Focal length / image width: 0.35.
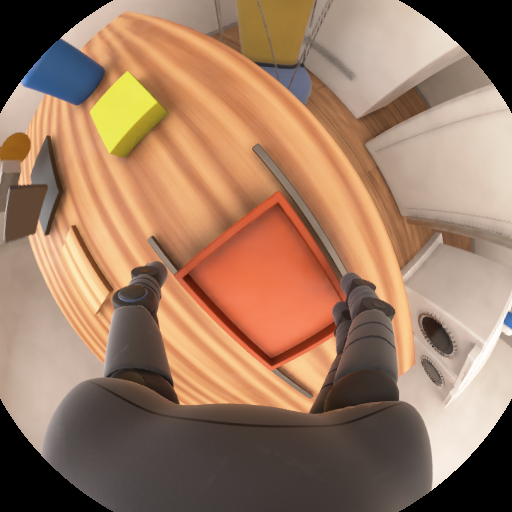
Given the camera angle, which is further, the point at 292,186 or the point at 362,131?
the point at 362,131

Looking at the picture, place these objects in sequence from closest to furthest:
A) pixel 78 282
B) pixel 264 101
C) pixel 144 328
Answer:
pixel 144 328 → pixel 264 101 → pixel 78 282

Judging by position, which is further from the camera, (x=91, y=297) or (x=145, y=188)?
(x=91, y=297)

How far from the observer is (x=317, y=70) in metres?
0.677

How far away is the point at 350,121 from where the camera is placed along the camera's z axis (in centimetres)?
84.2

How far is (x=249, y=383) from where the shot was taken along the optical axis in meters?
0.274

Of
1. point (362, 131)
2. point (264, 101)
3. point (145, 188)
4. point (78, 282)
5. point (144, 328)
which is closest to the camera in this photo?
point (144, 328)

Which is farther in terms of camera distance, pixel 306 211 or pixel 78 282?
pixel 78 282

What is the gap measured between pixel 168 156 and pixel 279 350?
29.4 cm

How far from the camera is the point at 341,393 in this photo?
0.117 feet

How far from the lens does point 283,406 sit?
0.301 metres

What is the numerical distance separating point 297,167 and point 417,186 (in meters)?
1.066

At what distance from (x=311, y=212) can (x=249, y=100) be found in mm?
164

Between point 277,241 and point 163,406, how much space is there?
0.166m

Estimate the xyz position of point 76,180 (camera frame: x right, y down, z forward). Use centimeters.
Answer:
(-32.7, -13.8, 18.0)

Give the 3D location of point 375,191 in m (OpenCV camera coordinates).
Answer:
(0.821, -0.443, 0.965)

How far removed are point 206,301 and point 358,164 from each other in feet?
4.037

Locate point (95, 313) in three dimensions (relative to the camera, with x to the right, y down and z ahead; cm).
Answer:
(-31.3, 11.2, 23.0)

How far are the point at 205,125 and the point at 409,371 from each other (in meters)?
2.791

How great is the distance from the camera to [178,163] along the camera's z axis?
183 millimetres

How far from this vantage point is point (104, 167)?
17.9 centimetres

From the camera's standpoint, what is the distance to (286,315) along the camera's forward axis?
0.201 metres

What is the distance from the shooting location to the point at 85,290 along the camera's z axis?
21.8cm
